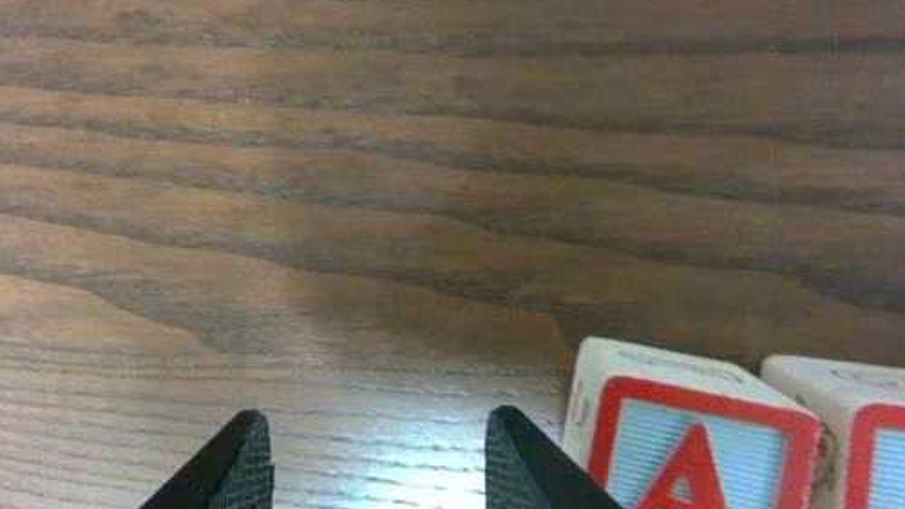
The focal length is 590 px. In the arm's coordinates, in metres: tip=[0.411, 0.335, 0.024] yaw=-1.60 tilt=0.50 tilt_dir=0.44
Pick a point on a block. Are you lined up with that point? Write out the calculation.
Block: at (688, 437)
Where the gripper would land: (407, 404)
Offset right in the image: about 0.048 m
Offset up in the image: about 0.005 m (as if seen from straight overhead; perspective puts the point's pixel below the landing spot)
Image right, in the arm's axes = (cos(yaw), sin(yaw)) = (cos(-1.60), sin(-1.60)) = (-0.029, -1.000)
Image up, in the arm's axes = (-sin(yaw), cos(yaw)) = (1.000, -0.029)
Move = offset right * image right + offset up * image up = 0.048 * (-0.029, -1.000) + 0.005 * (1.000, -0.029) = (0.004, -0.048) m
New position = tip + move = (0.411, 0.335) + (0.004, -0.048) = (0.415, 0.287) m
Distance to move = sqrt(0.004^2 + (-0.048)^2) = 0.048 m
Lined up (within 0.02 m)? 0.048 >= 0.02, so no
